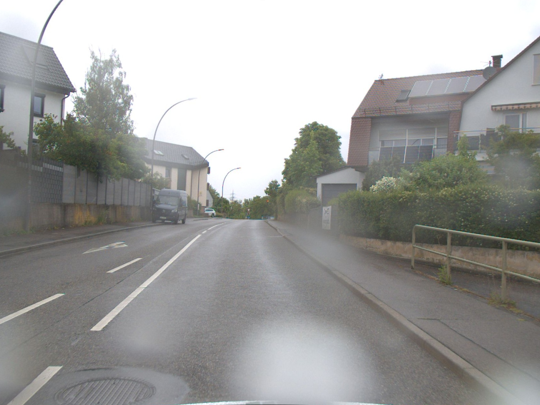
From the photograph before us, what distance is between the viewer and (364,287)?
9.62 meters

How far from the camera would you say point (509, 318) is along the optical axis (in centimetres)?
736

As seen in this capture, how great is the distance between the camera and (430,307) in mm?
7888

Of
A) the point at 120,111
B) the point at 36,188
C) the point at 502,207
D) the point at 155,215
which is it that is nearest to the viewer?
the point at 502,207

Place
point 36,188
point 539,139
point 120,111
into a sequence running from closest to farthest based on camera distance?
1. point 36,188
2. point 539,139
3. point 120,111

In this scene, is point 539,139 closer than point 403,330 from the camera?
No

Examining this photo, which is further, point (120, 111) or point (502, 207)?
point (120, 111)

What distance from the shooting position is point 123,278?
437 inches

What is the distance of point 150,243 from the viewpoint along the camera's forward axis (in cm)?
2056

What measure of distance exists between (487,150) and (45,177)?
20090mm

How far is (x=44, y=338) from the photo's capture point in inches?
243

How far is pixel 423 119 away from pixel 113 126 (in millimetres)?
27190

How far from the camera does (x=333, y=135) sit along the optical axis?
67947 millimetres

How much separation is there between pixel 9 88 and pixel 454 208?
89.9 ft

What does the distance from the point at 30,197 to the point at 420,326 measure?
17.9m

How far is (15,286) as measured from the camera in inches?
391

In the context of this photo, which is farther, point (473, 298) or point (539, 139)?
point (539, 139)

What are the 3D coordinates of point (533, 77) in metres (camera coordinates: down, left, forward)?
(-6.52, -14.42, 30.02)

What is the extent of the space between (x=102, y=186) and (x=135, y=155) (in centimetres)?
808

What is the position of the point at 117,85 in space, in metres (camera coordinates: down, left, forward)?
(-10.67, 14.58, 51.70)

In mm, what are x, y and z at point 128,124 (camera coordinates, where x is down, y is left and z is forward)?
(-6858, 13116, 50225)

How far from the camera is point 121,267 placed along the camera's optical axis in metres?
13.3

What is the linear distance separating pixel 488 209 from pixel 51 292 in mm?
9740
